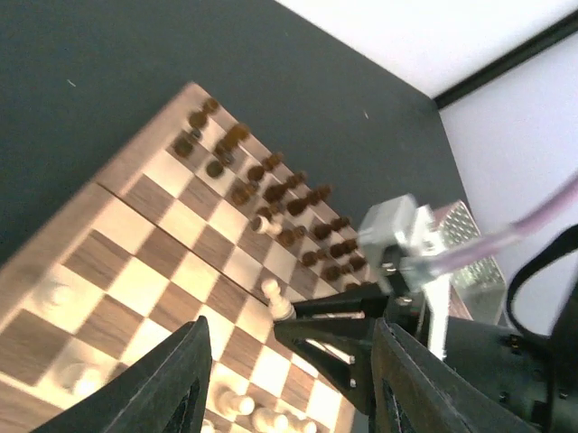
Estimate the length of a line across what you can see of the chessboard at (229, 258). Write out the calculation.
Actual size ≈ 28.9 cm
Endpoints: (13, 258), (349, 258)
Size in pixels = 349 − 13 = 336 px
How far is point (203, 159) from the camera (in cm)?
30.5
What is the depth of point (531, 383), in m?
0.17
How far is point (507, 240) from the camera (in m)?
0.15
